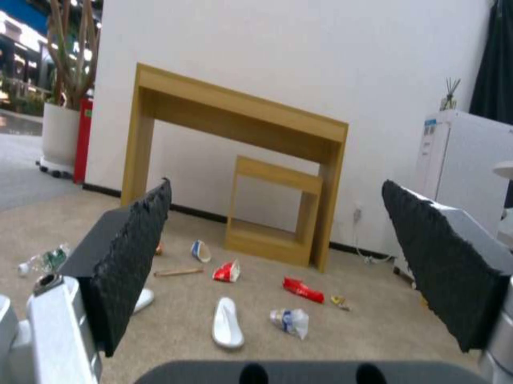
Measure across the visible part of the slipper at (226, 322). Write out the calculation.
Actual size ≈ 9.4 cm
Endpoints: (212, 327), (237, 320)
Size in the image = sqrt((237 - 212)^2 + (327 - 320)^2) = 26 px
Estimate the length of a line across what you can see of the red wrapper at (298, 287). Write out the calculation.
Actual size ≈ 21.2 cm
Endpoints: (283, 282), (324, 297)
Size in the image = sqrt((324 - 283)^2 + (297 - 282)^2) = 44 px
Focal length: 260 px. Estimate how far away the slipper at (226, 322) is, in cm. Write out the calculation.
Depth = focal length * actual size / size in the image = 260 * 9.4 / 26 = 94.0 cm
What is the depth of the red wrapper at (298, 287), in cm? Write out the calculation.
Depth = focal length * actual size / size in the image = 260 * 21.2 / 44 = 125.3 cm
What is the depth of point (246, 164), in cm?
164.7
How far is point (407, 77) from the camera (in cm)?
230.1
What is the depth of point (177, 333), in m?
0.869
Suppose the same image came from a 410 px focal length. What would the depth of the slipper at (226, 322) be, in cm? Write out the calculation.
Depth = focal length * actual size / size in the image = 410 * 9.4 / 26 = 148.2 cm
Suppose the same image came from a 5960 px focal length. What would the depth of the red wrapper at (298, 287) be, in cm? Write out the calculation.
Depth = focal length * actual size / size in the image = 5960 * 21.2 / 44 = 2871.6 cm
